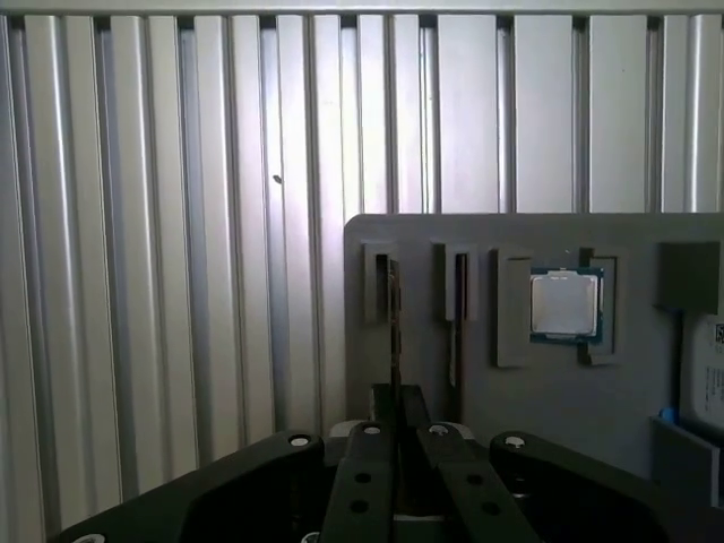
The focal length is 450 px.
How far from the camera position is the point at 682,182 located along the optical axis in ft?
0.764

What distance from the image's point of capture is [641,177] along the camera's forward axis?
0.755 feet

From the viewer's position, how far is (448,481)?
0.085 meters

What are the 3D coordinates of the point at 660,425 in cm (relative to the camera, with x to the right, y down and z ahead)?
(15.2, 7.6, 22.6)

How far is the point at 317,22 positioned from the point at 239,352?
0.554 feet

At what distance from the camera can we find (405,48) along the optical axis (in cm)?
22.1

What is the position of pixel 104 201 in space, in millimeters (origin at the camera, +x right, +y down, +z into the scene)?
(-127, -37, 218)

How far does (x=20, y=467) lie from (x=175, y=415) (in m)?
0.082

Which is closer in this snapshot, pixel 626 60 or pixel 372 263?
pixel 372 263

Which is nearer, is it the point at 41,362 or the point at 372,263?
the point at 372,263

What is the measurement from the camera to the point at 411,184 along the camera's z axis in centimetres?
22.5

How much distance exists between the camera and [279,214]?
0.223 metres

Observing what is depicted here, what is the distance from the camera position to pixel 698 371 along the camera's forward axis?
0.700 ft

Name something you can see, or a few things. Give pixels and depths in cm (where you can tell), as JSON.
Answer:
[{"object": "bench", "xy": [171, 284], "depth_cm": 22.2}, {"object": "ram", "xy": [394, 327]}]

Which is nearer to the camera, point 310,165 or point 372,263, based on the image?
point 372,263

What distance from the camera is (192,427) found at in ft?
0.743

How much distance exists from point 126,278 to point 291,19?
15.2 centimetres

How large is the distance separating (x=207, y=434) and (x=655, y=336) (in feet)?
0.773
